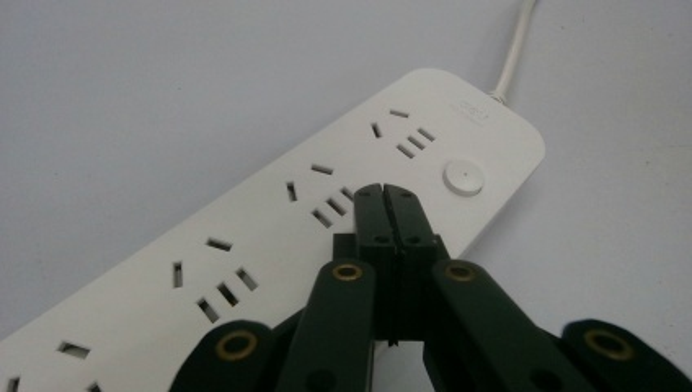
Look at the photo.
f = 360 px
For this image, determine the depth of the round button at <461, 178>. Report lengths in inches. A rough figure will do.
5 inches

